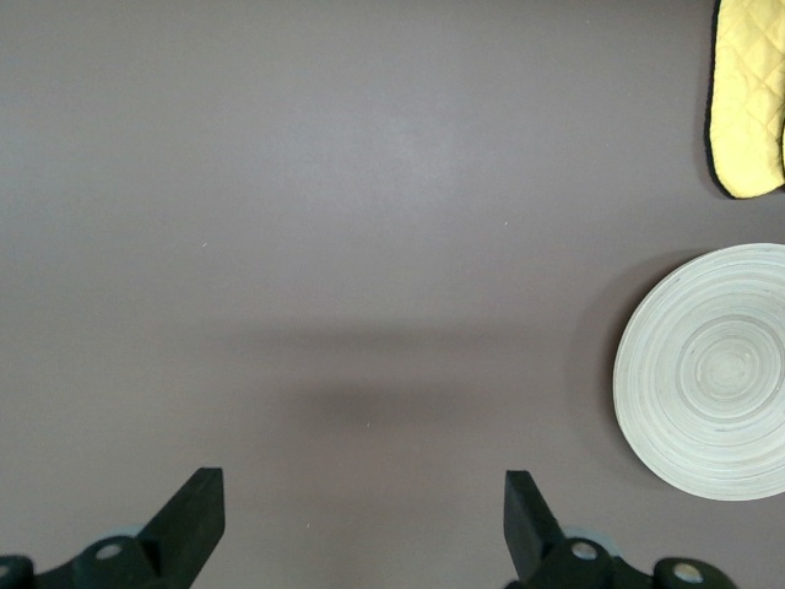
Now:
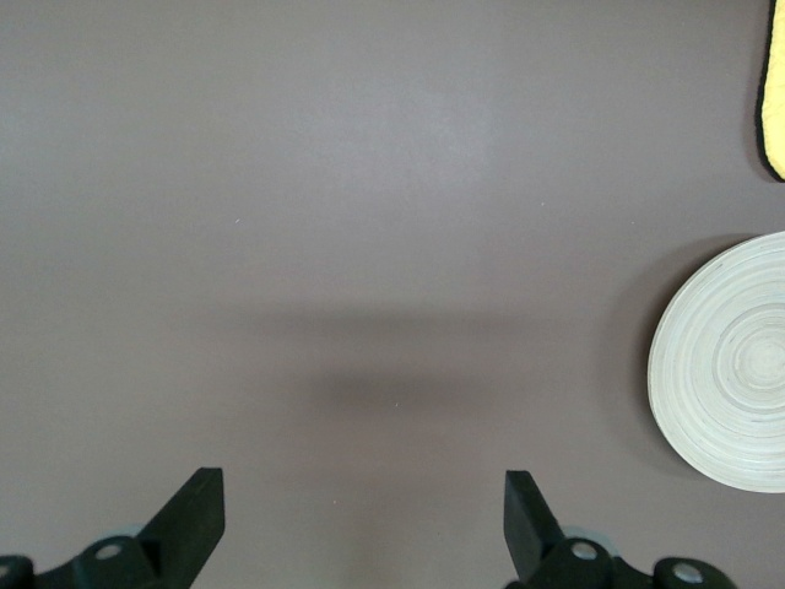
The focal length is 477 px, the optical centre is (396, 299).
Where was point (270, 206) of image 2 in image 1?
[237, 229]
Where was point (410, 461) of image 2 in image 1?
[383, 481]
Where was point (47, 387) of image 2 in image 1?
[10, 415]
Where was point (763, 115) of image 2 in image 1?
[711, 136]
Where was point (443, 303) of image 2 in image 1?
[411, 322]
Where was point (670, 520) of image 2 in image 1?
[641, 532]
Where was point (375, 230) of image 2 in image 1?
[343, 251]
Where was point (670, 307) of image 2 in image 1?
[631, 321]
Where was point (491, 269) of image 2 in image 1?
[457, 287]
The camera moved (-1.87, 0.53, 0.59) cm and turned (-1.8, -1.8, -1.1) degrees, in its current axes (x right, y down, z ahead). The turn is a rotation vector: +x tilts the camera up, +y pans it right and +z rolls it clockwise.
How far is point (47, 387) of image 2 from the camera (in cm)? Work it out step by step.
Same point in image 1: (10, 415)
Lens distortion: small
With the camera's turn undone = (10, 415) rotated by (1.8, 1.8, 1.1) degrees = (35, 390)
Disparity in x = 35 − 47 = -12 px
Pixels from centre = 35 − 396 = -361 px
Depth = (focal length × move right − pixels from centre × move ahead) ÷ disparity = (477 × (-1.87) − (-361) × 0.59) ÷ (-12) = (-891.99 − (-212.99)) ÷ (-12) = -679 ÷ (-12) = 56.6 cm
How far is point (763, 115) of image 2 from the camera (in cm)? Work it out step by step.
Same point in image 1: (711, 136)
Lens distortion: small
With the camera's turn undone = (711, 136) rotated by (1.8, 1.8, 1.1) degrees = (740, 122)
Disparity in x = 740 − 763 = -23 px
Pixels from centre = 740 − 396 = 344 px
Depth = (focal length × move right − pixels from centre × move ahead) ÷ disparity = (477 × (-1.87) − 344 × 0.59) ÷ (-23) = (-891.99 − 202.96) ÷ (-23) = -1094.95 ÷ (-23) = 47.6 cm
